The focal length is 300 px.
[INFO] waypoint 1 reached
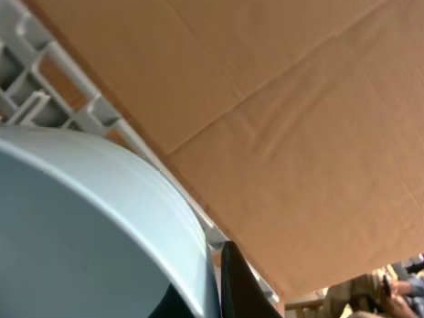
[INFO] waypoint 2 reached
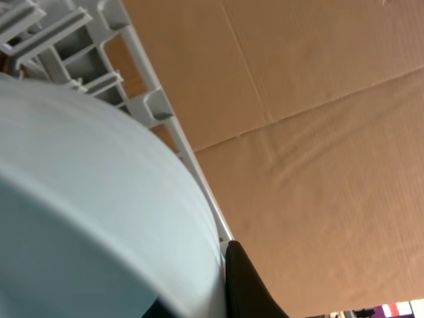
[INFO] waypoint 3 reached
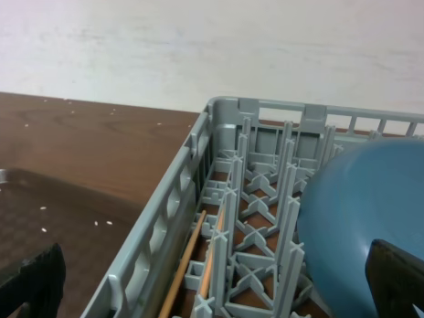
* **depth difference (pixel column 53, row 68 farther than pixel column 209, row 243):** 13 inches
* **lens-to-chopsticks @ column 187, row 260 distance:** 11 inches
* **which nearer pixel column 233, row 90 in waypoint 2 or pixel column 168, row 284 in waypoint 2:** pixel column 168, row 284 in waypoint 2
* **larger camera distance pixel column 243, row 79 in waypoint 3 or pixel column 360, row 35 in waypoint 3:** pixel column 243, row 79 in waypoint 3
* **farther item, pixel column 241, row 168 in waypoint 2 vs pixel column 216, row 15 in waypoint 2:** pixel column 241, row 168 in waypoint 2
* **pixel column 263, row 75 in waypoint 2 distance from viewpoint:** 18 inches
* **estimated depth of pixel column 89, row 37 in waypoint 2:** 11 inches
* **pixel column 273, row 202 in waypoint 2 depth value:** 21 inches
